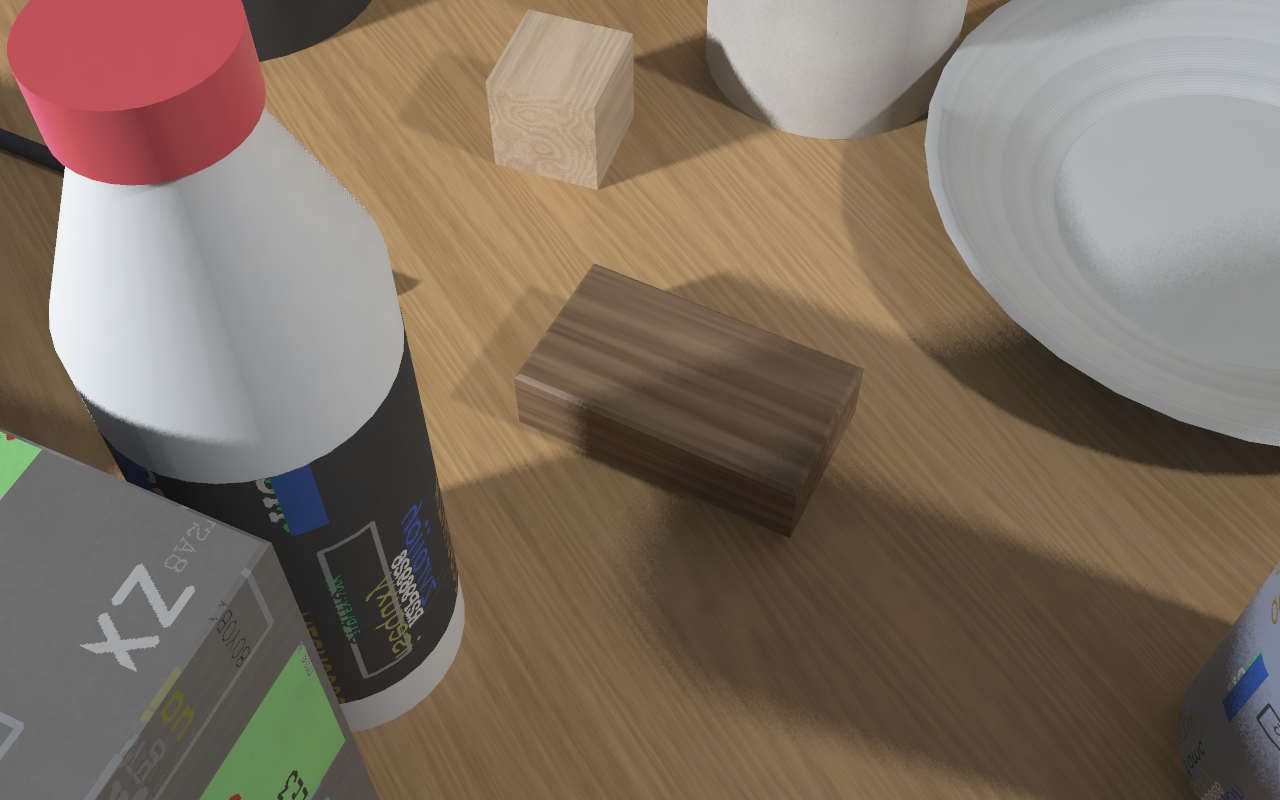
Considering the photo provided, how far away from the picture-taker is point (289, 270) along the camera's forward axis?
0.683 ft

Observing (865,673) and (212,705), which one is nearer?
(212,705)

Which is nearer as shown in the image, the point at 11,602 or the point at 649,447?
the point at 11,602

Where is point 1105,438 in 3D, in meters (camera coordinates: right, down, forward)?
(0.113, 0.009, 0.352)

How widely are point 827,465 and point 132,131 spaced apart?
203 mm

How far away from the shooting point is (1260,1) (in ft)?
1.368

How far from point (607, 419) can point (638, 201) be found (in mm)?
87

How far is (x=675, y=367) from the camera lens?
1.113 feet

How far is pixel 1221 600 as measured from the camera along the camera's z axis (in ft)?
1.071

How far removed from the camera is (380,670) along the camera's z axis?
29.1cm

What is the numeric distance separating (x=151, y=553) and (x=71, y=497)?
0.050 ft

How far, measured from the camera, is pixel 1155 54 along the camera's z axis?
41.7 centimetres

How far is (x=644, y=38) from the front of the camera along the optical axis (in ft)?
1.429

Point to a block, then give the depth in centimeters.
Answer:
(561, 98), 37.7 centimeters

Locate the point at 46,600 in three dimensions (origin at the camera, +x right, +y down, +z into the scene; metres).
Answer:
(-0.077, 0.026, 0.188)

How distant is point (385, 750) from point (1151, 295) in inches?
8.67

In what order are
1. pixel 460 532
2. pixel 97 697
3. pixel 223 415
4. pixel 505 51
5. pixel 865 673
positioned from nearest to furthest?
1. pixel 97 697
2. pixel 223 415
3. pixel 865 673
4. pixel 460 532
5. pixel 505 51

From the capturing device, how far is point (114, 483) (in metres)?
0.199
